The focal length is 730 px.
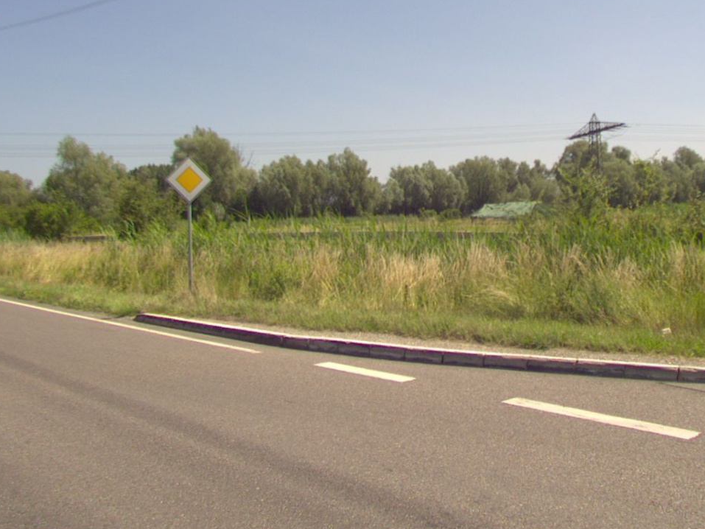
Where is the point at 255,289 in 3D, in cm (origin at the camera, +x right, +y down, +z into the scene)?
(-191, 48, 1526)

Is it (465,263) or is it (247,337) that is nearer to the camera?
(247,337)

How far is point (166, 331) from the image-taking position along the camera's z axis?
11.9 metres

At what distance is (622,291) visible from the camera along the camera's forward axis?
9.33 m

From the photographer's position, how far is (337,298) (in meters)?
12.5

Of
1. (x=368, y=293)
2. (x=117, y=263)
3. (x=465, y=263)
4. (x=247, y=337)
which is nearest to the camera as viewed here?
(x=247, y=337)

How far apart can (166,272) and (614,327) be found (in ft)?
40.8

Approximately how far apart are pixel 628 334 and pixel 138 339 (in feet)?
22.4

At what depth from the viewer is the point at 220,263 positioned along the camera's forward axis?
17509mm

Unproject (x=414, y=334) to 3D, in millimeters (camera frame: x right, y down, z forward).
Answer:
(799, 844, 9276)

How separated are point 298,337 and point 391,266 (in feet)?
8.89

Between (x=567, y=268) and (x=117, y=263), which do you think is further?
(x=117, y=263)

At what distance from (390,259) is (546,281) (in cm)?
451

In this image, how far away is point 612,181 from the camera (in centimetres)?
1943

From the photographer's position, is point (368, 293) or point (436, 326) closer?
point (436, 326)

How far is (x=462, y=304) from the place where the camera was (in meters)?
10.8

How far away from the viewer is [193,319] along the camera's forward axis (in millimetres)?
11990

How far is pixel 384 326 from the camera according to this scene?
9737 mm

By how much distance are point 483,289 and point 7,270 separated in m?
20.7

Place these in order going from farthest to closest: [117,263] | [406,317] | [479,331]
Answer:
[117,263] > [406,317] > [479,331]

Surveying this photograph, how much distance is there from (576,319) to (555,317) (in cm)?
44

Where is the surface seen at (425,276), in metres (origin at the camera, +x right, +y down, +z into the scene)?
(1.27, 0.20, 12.61)

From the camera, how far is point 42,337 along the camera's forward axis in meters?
11.4
